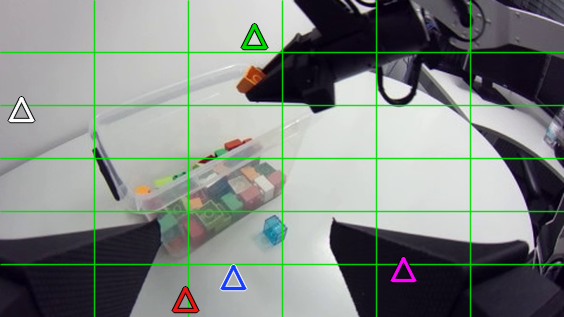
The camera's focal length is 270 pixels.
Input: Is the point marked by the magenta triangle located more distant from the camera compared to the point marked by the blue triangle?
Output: no
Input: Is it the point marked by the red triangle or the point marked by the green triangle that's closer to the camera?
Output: the point marked by the red triangle
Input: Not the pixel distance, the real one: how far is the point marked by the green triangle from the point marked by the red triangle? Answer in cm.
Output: 72.8 cm
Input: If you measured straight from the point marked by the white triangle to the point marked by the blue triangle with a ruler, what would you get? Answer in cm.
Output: 57.1 cm
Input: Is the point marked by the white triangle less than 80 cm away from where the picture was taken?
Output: yes
